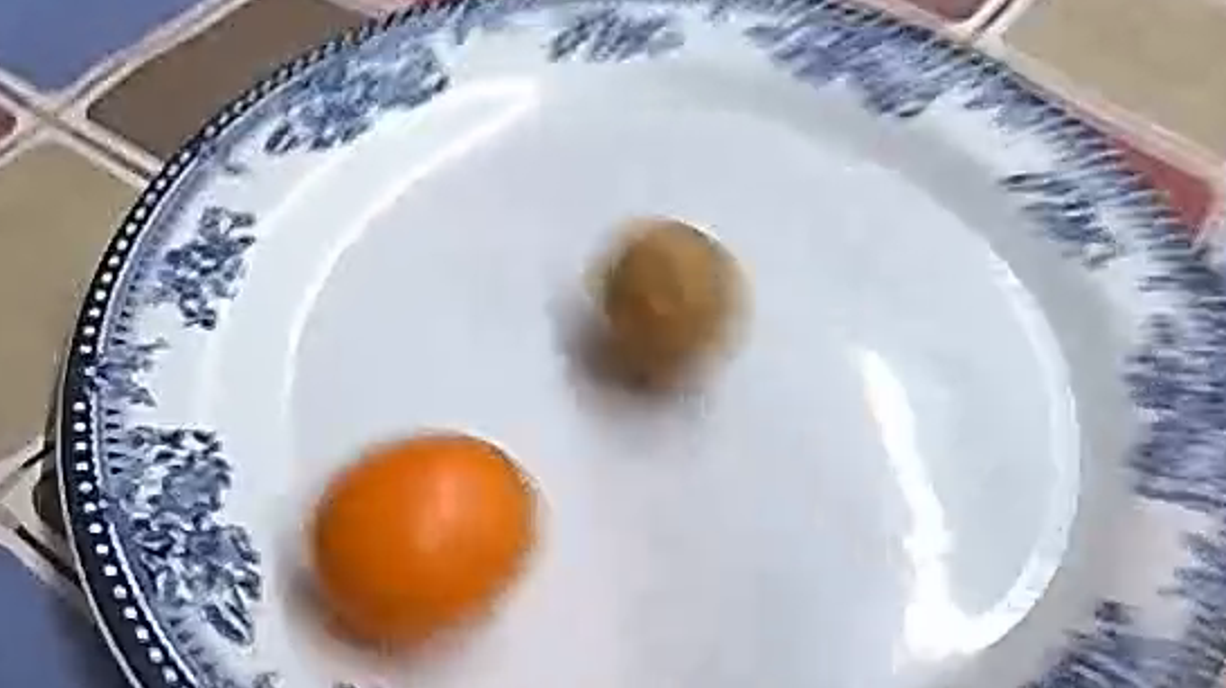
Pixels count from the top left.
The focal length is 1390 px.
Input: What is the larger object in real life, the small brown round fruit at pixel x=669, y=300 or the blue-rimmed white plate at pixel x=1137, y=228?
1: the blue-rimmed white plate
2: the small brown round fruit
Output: 1: the blue-rimmed white plate
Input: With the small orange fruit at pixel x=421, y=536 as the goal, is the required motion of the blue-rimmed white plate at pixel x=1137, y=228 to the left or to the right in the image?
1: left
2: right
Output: 1: left
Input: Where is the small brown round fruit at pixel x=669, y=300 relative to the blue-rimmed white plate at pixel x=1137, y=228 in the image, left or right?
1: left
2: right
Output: 1: left
